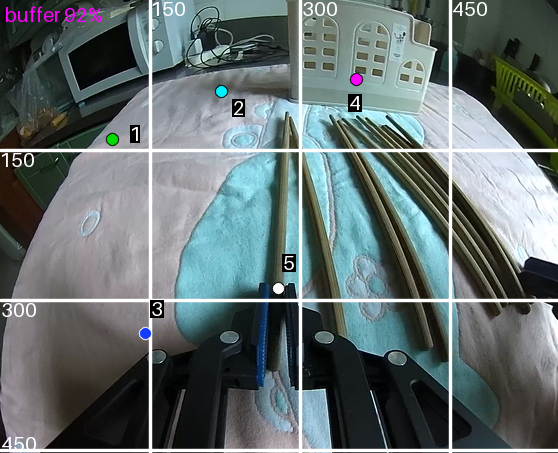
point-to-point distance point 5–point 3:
8 centimetres
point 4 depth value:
24 centimetres
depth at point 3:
11 centimetres
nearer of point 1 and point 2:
point 1
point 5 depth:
13 centimetres
